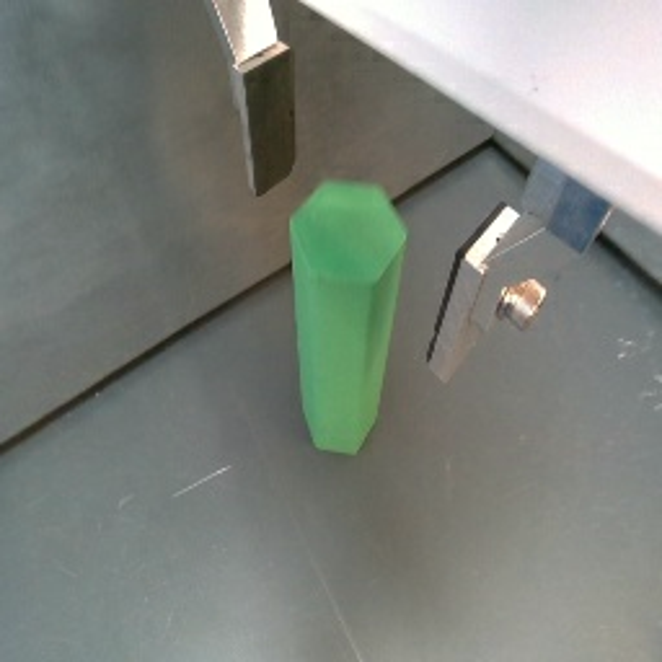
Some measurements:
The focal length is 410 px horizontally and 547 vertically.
farther one between the surface at <412, 117> and the surface at <539, 337> - The surface at <412, 117>.
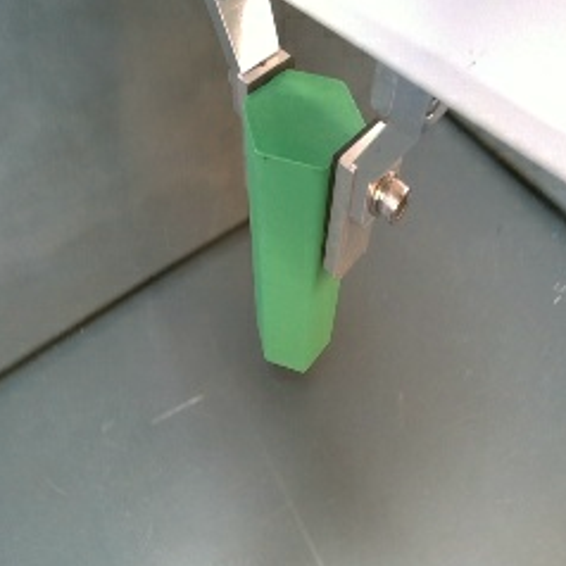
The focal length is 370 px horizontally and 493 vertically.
farther one between the surface at <495, 336> and the surface at <331, 141> - The surface at <495, 336>.
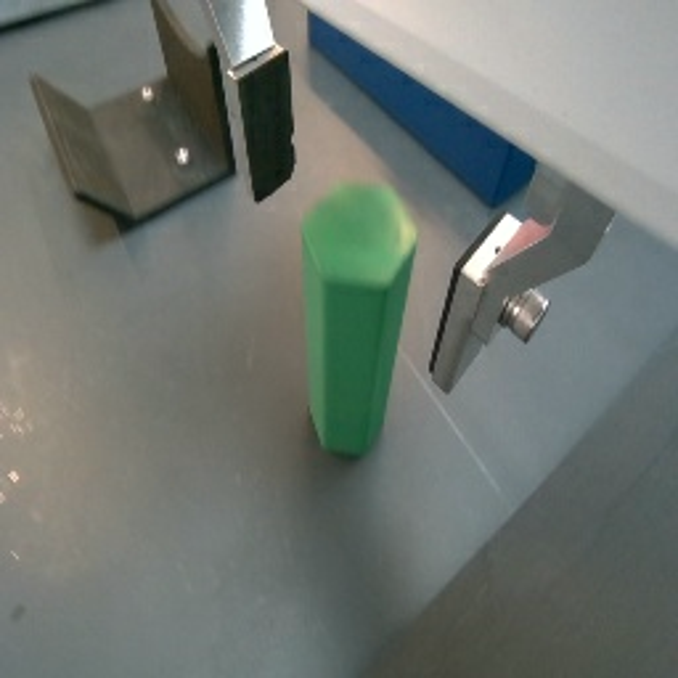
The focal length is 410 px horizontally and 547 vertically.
farther one between the surface at <128, 462> and the surface at <430, 290> - The surface at <430, 290>.
